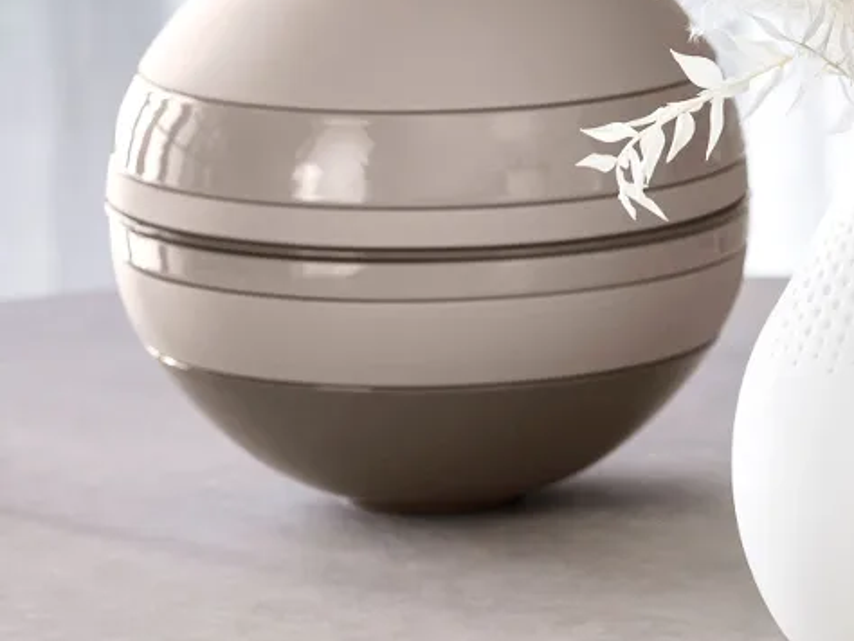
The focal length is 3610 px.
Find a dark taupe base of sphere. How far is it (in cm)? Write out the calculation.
Position in the image: (436, 433)
Edge pixels: (206, 415), (685, 379)
Size in the image = √((685 − 206)² + (415 − 379)²) = 480 px
Actual size ≈ 17.7 cm
Depth = focal length × actual size / size in the image = 3610 × 17.7 / 480 = 133.1 cm
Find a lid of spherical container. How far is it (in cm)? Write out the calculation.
Position in the image: (406, 89)
Edge pixels: (125, 105), (681, 72)
Size in the image = √((681 − 125)² + (105 − 72)²) = 557 px
Actual size ≈ 20.2 cm
Depth = focal length × actual size / size in the image = 3610 × 20.2 / 557 = 130.9 cm
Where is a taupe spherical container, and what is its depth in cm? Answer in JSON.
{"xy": [417, 204], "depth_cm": 128.4}
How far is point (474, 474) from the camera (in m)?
1.33
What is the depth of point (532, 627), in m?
1.23
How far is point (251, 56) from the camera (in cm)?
130.8
